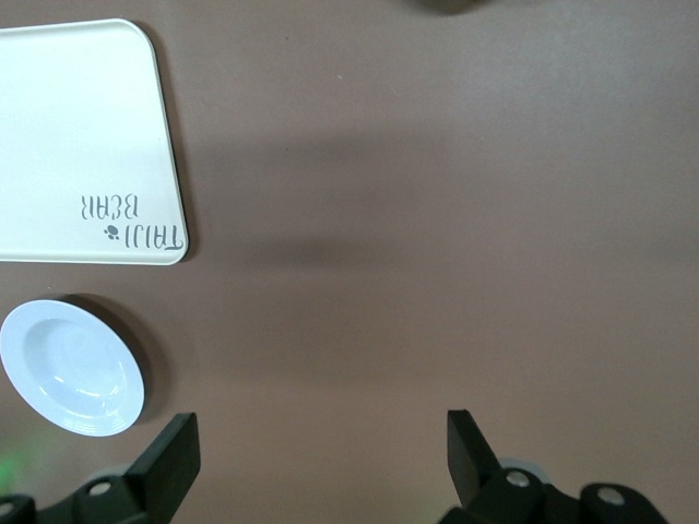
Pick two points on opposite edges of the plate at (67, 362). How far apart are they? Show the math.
Physical size ≈ 21.9 cm
Edges: (13, 310), (129, 426)
Size in the image = √((129 − 13)² + (426 − 310)²) = 164 px
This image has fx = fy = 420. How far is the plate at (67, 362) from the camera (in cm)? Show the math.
Depth = focal length × physical size ÷ size in the image = 420 × 21.9 ÷ 164 = 56.1 cm
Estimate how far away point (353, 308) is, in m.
0.498
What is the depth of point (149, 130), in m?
0.466
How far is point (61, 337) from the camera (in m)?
0.588
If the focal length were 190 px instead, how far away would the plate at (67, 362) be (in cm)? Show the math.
Depth = focal length × physical size ÷ size in the image = 190 × 21.9 ÷ 164 = 25.4 cm
